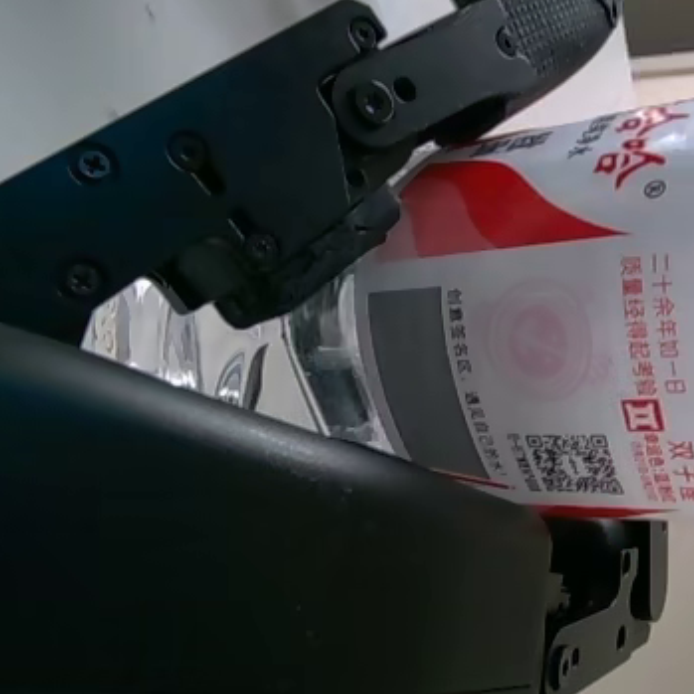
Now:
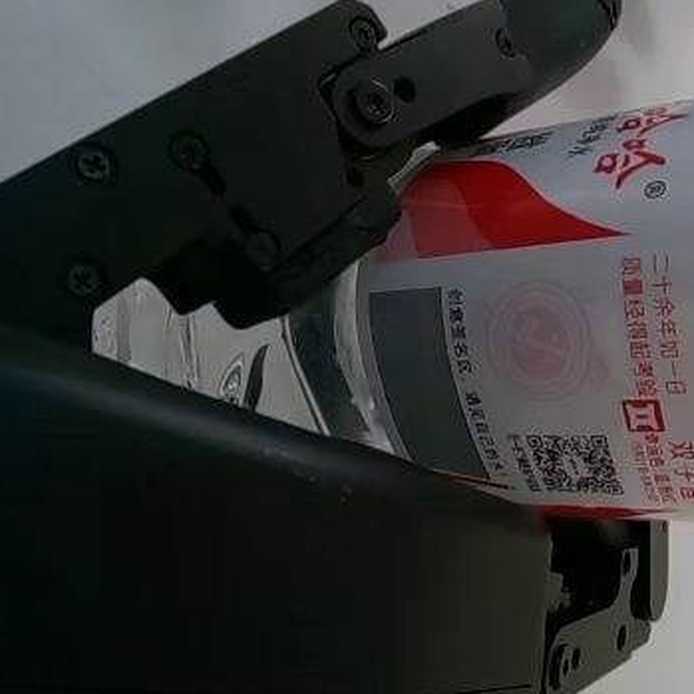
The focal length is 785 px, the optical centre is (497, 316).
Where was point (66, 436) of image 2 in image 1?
on the gripper
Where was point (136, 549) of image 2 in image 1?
on the gripper
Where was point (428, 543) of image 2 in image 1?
on the gripper
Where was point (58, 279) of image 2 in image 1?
on the gripper
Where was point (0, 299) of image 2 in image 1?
on the gripper
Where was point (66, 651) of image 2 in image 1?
on the gripper
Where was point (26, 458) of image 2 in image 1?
on the gripper
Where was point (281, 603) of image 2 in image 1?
on the gripper
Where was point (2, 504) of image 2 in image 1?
on the gripper
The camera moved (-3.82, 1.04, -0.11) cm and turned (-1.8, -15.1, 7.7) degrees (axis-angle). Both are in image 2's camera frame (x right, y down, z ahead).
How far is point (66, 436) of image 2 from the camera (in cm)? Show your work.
Match in image 1: it moves with the camera, so can't triangulate
Depth by eye ≈ 5.3 cm
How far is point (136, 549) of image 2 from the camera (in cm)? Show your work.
Match in image 1: it moves with the camera, so can't triangulate
Depth by eye ≈ 5.5 cm
